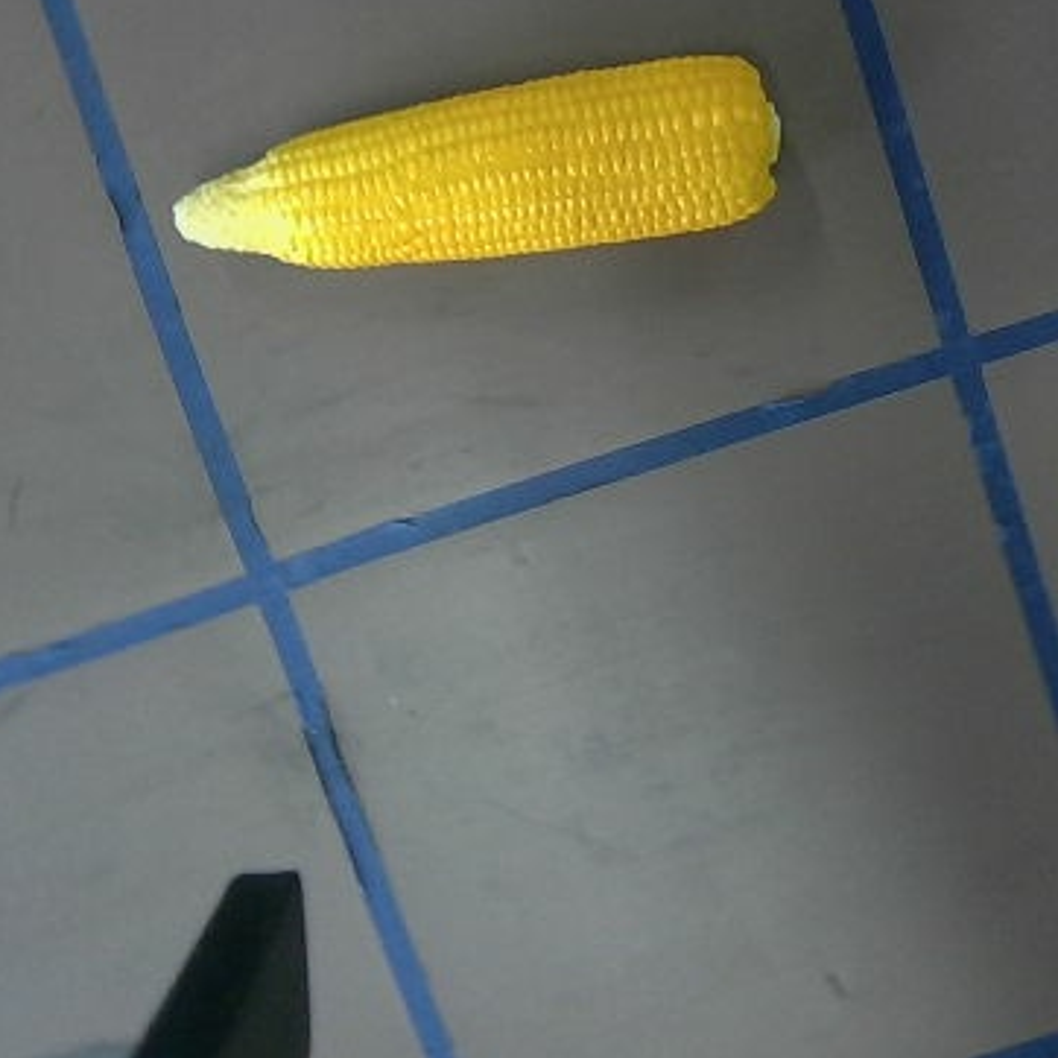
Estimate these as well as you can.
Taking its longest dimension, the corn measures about 7.1 inches.
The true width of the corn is 1.9 inches.
